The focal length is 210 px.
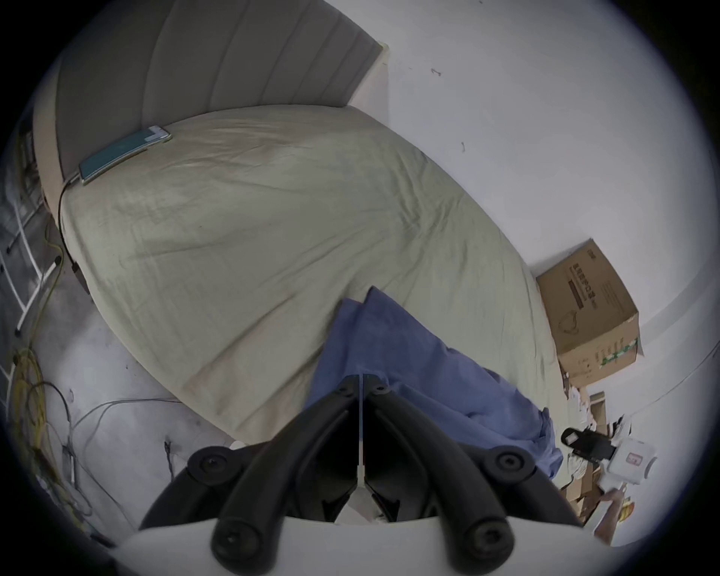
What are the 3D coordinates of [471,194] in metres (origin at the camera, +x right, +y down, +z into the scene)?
(0.588, -0.499, 0.955)

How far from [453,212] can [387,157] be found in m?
0.256

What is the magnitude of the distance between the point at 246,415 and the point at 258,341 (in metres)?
0.060

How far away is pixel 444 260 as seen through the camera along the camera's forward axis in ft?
1.283

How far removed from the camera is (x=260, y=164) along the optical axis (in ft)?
0.844

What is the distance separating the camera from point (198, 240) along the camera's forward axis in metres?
0.162

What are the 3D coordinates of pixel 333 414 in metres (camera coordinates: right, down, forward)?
(-0.010, 0.048, 0.073)

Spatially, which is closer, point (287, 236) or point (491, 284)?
point (287, 236)

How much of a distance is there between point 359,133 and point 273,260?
1.952 feet

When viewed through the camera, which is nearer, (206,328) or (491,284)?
(206,328)

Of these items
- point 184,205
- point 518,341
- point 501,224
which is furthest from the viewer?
point 501,224

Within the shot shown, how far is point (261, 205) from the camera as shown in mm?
224

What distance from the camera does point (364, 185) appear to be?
373mm

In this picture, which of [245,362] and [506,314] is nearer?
[245,362]

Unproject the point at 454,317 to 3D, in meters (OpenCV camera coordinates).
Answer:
(0.151, 0.046, 0.319)

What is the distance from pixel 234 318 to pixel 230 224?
4.07 inches

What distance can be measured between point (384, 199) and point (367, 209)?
0.238ft

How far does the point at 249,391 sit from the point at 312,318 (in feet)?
0.282

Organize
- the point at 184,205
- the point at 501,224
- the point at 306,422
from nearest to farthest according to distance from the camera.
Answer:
the point at 306,422 < the point at 184,205 < the point at 501,224

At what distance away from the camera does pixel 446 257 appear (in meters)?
0.402

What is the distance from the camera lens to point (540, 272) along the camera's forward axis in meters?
1.063

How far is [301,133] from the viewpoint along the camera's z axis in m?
0.373

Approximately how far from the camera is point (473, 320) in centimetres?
35.0
